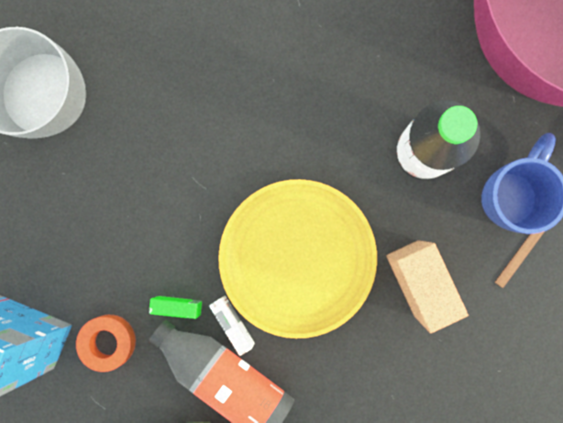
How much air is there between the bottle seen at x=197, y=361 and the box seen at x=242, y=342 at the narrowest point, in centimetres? 0.4 centimetres
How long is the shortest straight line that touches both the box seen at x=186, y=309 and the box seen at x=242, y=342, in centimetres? 1.5 centimetres
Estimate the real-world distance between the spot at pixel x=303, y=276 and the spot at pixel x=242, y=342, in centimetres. 10.0 centimetres
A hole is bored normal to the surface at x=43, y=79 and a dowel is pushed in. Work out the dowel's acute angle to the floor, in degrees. 90 deg
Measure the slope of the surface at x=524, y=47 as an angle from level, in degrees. 0 deg
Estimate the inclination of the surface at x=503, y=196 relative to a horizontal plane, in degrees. 0 deg
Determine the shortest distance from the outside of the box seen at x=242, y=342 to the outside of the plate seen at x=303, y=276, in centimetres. 0.7 centimetres
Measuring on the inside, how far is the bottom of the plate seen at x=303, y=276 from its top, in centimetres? 1.6 centimetres
